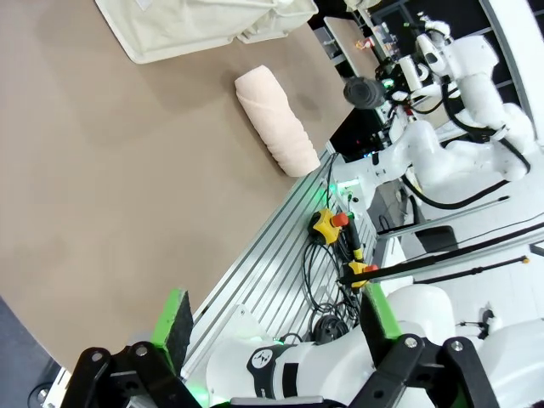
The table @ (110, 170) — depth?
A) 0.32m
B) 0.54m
A
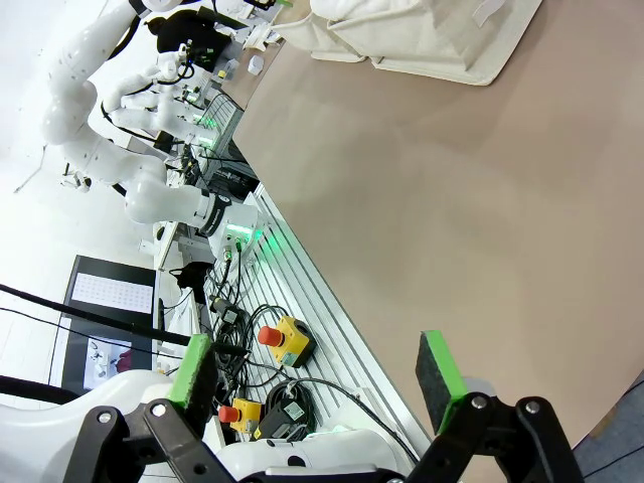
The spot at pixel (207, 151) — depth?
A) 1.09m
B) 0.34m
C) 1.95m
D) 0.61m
C
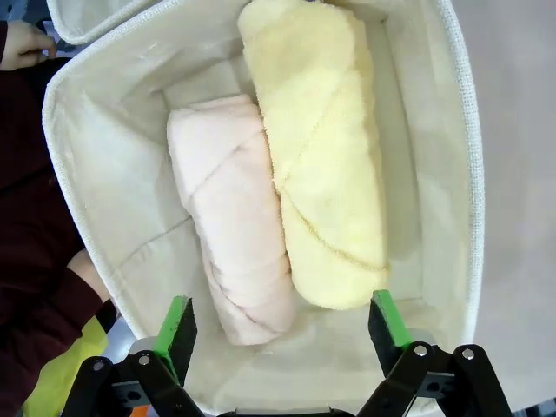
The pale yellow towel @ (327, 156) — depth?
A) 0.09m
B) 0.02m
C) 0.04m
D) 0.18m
D
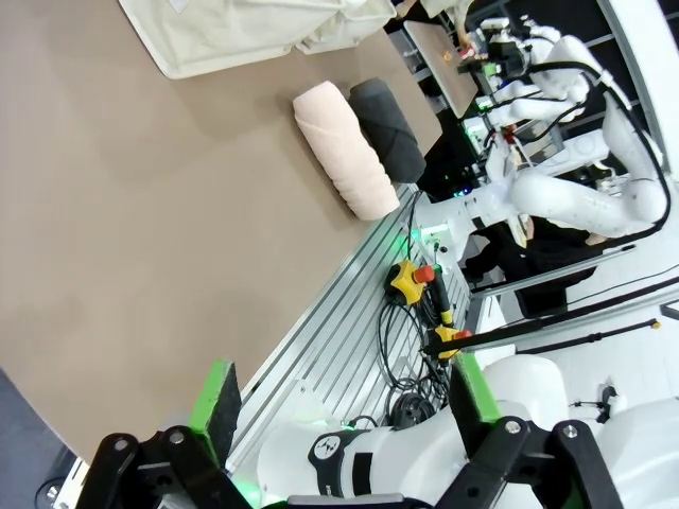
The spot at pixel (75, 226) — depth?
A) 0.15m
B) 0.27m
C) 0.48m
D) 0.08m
B
